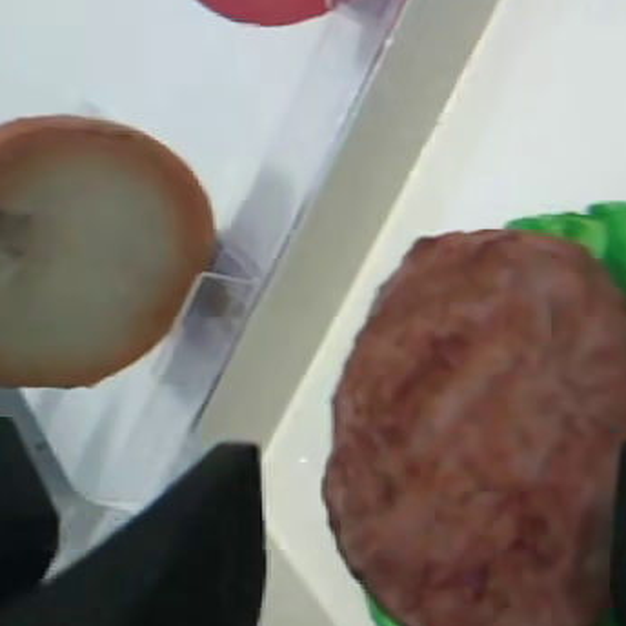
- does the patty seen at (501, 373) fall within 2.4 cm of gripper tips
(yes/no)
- No
